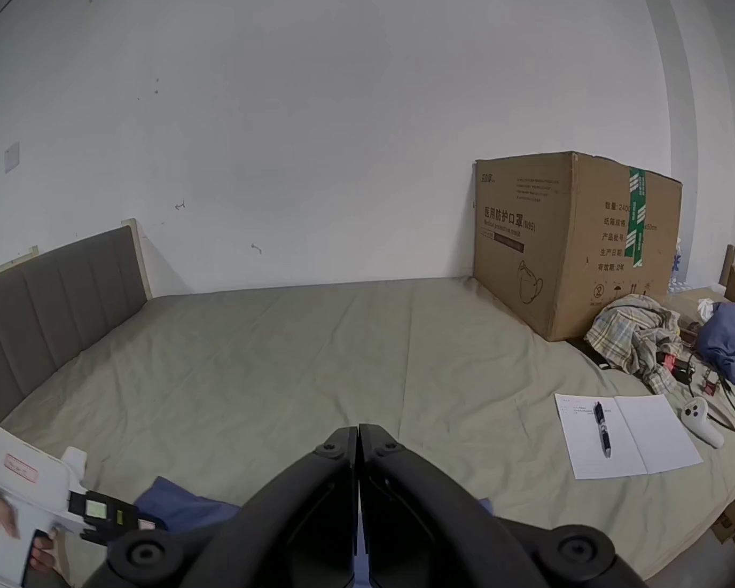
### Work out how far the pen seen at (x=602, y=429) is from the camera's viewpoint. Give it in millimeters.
around 404 mm

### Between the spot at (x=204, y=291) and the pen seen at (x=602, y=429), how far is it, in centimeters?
around 147.2 cm

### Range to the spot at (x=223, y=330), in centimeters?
around 93.2 cm

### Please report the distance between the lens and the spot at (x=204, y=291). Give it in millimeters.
around 1261 mm

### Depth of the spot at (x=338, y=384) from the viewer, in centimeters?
around 63.3 cm

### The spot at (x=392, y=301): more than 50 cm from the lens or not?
yep

